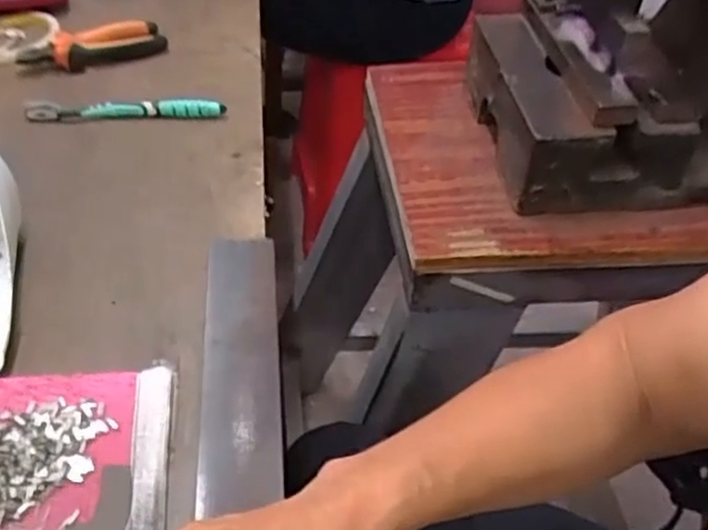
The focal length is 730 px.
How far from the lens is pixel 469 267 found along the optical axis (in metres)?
0.611

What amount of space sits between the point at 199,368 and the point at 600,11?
40.6cm

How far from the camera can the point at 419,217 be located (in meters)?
0.632

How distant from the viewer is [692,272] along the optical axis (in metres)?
0.638

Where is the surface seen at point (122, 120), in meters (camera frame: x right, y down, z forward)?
(-0.214, -0.134, 0.651)

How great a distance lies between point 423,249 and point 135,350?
24.7cm

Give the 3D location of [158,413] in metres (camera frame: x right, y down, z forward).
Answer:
(-0.117, 0.089, 0.426)

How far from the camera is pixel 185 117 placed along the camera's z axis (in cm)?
66.2

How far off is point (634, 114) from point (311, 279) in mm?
516

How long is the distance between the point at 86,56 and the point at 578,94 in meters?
0.467

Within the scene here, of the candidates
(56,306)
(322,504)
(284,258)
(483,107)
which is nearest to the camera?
(322,504)

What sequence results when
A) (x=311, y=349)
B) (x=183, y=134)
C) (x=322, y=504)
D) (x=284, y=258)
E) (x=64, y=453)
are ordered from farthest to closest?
1. (x=284, y=258)
2. (x=311, y=349)
3. (x=183, y=134)
4. (x=64, y=453)
5. (x=322, y=504)

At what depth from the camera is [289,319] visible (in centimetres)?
106.5

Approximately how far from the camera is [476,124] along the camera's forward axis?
2.411ft

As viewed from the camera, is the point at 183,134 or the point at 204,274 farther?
the point at 183,134

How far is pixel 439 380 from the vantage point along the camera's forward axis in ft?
2.318

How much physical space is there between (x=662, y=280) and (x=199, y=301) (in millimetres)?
383

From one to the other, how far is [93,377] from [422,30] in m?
0.938

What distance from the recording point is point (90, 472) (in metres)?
0.398

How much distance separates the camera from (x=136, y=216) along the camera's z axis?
563mm

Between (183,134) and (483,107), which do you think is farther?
(483,107)

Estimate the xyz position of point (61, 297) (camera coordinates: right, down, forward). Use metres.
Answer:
(-0.209, 0.024, 0.500)

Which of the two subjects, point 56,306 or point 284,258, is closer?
point 56,306
